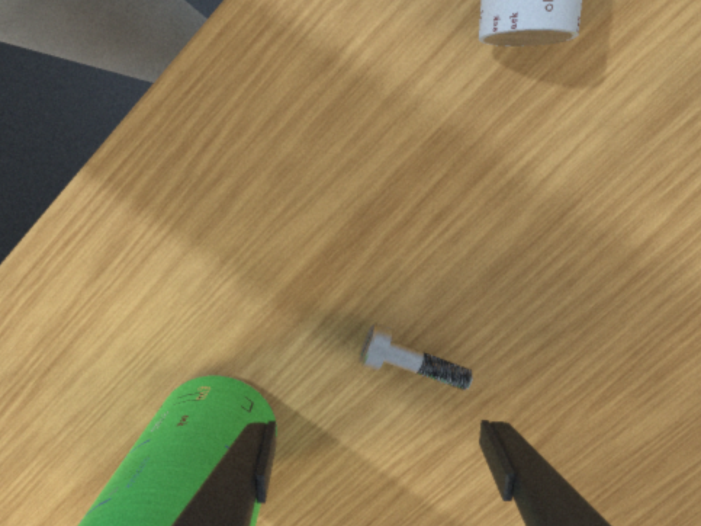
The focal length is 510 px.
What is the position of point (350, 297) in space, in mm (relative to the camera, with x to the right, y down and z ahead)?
(0, 15, 217)

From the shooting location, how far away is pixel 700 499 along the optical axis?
0.242m

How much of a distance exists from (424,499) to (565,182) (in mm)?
159

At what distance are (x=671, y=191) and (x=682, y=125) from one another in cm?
2.6

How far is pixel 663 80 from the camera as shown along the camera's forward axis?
0.196 meters

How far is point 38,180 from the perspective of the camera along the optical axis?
106.1 cm

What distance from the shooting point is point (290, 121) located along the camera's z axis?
200mm

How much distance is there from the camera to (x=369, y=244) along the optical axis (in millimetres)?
212

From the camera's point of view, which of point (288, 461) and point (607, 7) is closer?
point (607, 7)

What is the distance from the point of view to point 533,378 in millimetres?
227

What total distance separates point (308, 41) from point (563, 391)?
0.606ft

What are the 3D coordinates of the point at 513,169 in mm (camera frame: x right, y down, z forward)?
(66, -38, 204)

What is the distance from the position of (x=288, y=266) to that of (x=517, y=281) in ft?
0.321

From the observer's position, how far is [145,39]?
393 mm

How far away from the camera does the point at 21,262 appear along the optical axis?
0.214 meters

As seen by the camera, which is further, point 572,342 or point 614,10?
point 572,342
